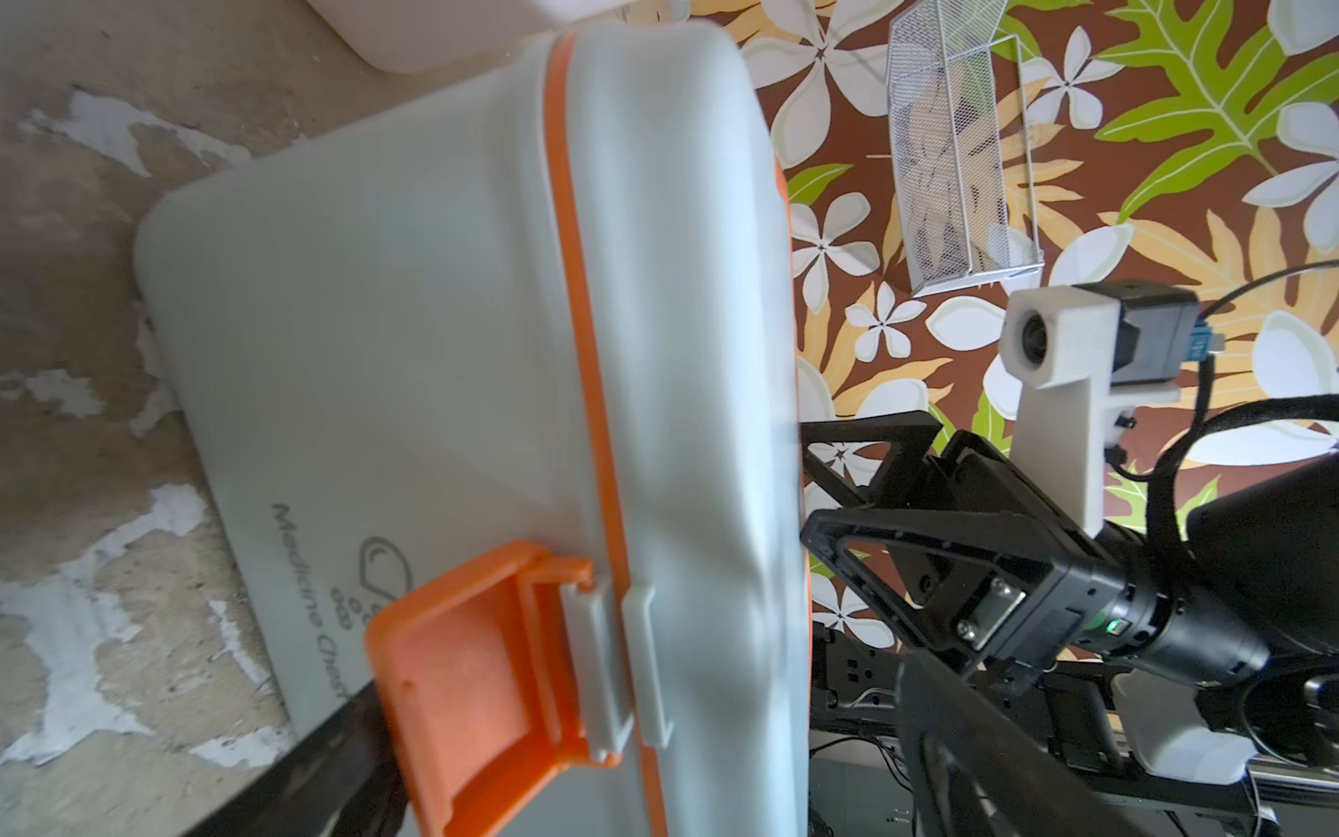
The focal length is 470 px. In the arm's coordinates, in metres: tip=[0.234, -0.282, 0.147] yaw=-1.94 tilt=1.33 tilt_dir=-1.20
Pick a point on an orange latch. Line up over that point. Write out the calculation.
Orange latch: at (485, 675)
Where the gripper would land: (317, 646)
Offset right in the image ≈ -0.024 m (measured parallel to the ground, though from here the point appears right of the landing spot)
Offset up in the image ≈ 0.004 m
Image right, in the arm's axes = (cos(yaw), sin(yaw)) = (cos(-1.94), sin(-1.94)) = (-0.361, -0.933)
Image up, in the arm's axes = (-sin(yaw), cos(yaw)) = (0.933, -0.361)
Move = offset right · image right + offset up · image up = -0.024 · (-0.361, -0.933) + 0.004 · (0.933, -0.361) = (0.012, 0.021) m
Target = tip + move = (0.234, -0.282) + (0.012, 0.021) = (0.246, -0.261) m
Length of the move = √(0.012² + 0.021²) = 0.024 m
Lined up to begin with (within 0.02 m)? 0.024 ≥ 0.02, so no
